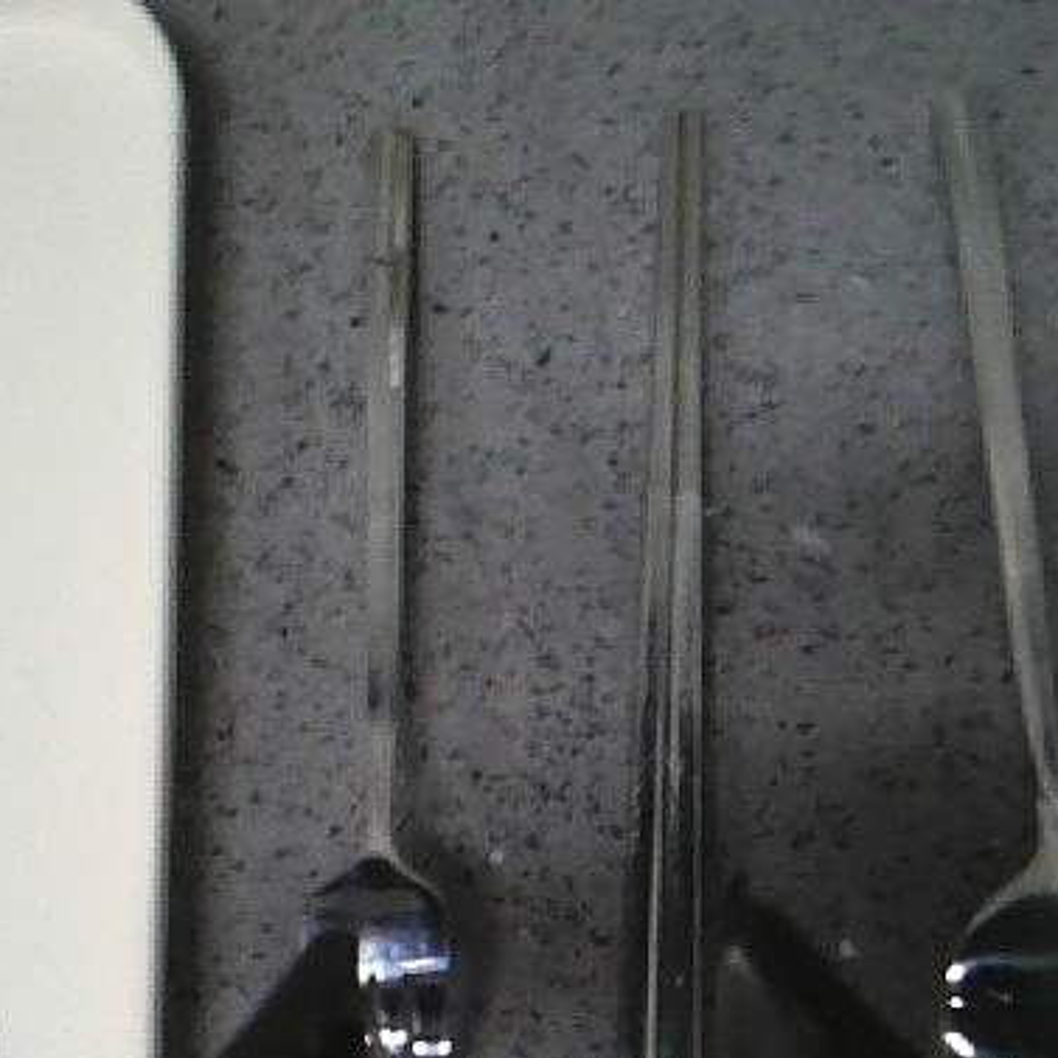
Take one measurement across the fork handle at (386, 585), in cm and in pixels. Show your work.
True size ≈ 13.5 cm
Opposite edges: (382, 851), (393, 130)
Apparent size = √((393 − 382)² + (851 − 130)²) = 721 px
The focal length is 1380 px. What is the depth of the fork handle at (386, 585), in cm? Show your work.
Depth = focal length × true size ÷ apparent size = 1380 × 13.5 ÷ 721 = 25.8 cm
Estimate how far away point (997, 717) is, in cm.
23.1
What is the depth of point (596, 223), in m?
0.26
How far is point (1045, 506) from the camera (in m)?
0.24
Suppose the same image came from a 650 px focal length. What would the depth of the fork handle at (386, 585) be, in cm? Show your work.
Depth = focal length × true size ÷ apparent size = 650 × 13.5 ÷ 721 = 12.2 cm
